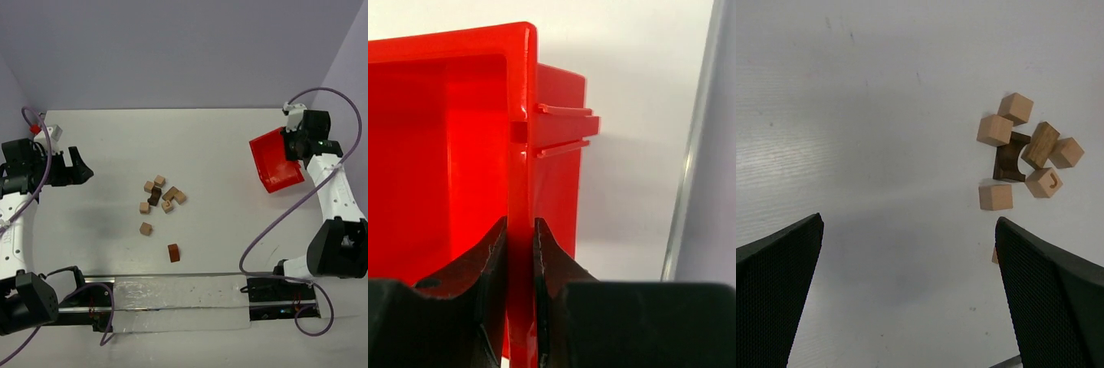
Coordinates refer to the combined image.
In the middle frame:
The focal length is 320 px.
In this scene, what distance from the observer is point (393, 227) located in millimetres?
189

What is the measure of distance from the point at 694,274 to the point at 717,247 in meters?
0.042

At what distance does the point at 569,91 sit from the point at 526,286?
0.098 meters

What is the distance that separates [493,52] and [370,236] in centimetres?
13.1

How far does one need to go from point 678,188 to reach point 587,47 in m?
0.185

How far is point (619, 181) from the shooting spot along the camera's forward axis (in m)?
0.351

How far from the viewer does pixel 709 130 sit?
1.277 ft

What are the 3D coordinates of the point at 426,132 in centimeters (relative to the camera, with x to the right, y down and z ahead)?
(-8.0, -3.3, 20.0)

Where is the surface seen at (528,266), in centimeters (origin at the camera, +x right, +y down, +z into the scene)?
(-0.9, 3.1, 12.0)

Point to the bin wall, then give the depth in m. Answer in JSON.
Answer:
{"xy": [521, 153], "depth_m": 0.111}

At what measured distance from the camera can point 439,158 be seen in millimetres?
212

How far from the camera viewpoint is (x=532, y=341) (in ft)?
0.396

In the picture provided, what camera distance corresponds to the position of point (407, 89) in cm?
18.1

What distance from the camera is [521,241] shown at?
11.9 centimetres

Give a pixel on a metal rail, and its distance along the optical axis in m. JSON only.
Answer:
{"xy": [690, 170], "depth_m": 0.374}

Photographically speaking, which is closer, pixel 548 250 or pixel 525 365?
pixel 548 250

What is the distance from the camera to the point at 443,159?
215mm

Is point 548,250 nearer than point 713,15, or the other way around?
point 548,250

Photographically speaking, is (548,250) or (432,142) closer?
(548,250)
